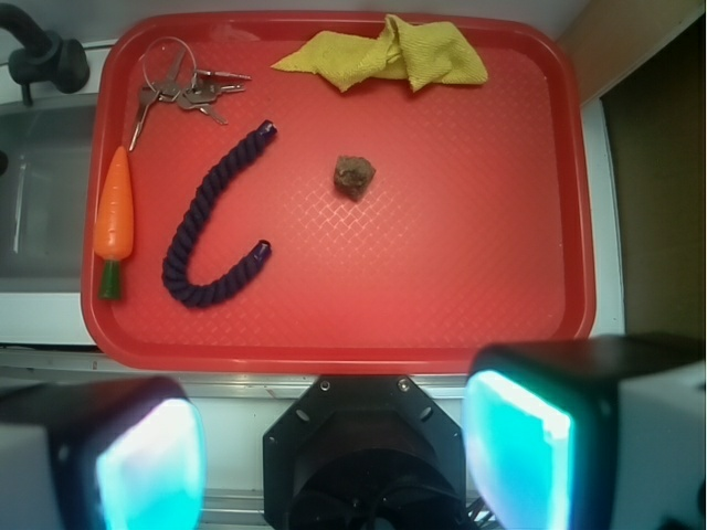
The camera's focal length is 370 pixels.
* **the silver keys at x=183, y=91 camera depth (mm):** 297
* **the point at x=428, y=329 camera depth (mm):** 287
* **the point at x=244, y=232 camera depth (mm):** 291
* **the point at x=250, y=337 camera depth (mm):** 283
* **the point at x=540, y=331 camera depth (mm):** 288
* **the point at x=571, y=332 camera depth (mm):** 281
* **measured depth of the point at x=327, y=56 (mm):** 296
